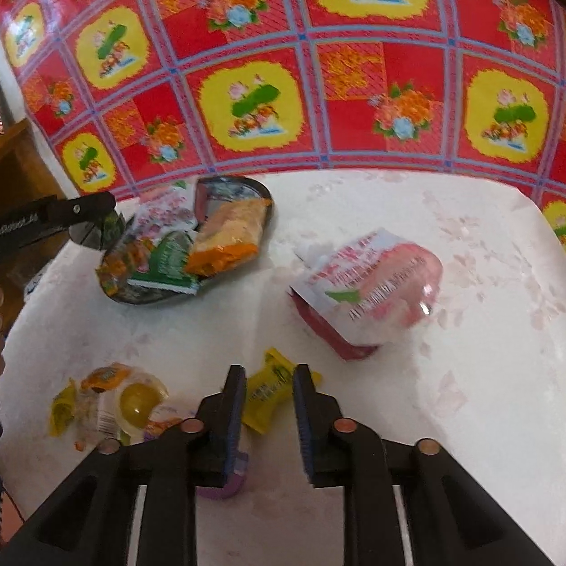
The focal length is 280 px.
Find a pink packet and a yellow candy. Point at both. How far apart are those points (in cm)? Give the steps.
Pink packet: pixel (369, 288), depth ≈ 12.4 cm
Yellow candy: pixel (266, 396), depth ≈ 13.2 cm
Gap across the image ≈ 7.2 cm
Depth gap = 13.2 - 12.4 = 0.8 cm
Straight-line distance = sqrt(gap across the image^2 + depth gap^2) = sqrt(7.2^2 + 0.8^2) = 7.2 cm
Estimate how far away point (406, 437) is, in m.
0.110
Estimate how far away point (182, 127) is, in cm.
28.2
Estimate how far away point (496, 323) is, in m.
0.126
